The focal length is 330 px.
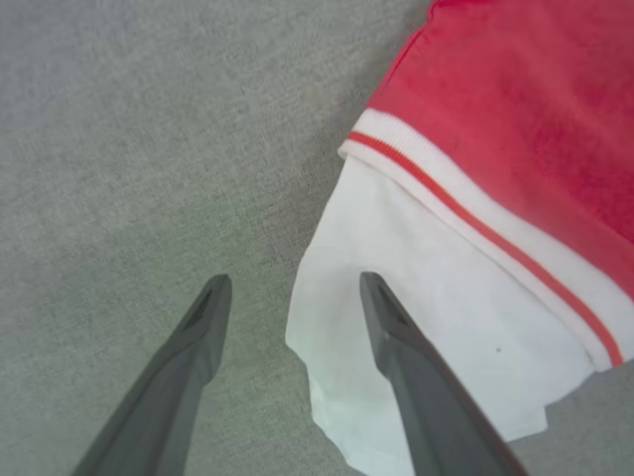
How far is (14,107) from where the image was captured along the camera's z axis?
0.472 feet

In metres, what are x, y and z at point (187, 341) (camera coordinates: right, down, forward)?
(-0.029, 0.023, 0.072)

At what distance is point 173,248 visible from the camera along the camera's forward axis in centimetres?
14.0

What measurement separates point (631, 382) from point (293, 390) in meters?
0.149

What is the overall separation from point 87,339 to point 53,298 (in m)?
0.026

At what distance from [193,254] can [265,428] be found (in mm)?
86

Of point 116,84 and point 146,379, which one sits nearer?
point 146,379

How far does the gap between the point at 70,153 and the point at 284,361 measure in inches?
5.41

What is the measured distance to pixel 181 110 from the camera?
0.137 m

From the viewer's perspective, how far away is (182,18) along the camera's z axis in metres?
0.135

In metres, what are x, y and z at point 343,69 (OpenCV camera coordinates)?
(0.011, -0.069, 0.131)

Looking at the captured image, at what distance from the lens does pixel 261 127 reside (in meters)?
0.134

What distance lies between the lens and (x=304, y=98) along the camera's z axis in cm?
13.2

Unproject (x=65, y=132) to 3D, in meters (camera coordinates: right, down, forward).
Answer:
(-0.118, -0.049, 0.141)

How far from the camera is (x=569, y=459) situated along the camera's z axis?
150 millimetres

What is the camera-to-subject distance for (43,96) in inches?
5.59

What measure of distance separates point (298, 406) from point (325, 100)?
0.134 m

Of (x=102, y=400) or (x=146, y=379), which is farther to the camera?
(x=102, y=400)

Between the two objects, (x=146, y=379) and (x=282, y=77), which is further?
(x=282, y=77)

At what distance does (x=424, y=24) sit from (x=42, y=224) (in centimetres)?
19.0

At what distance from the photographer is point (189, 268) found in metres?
0.141
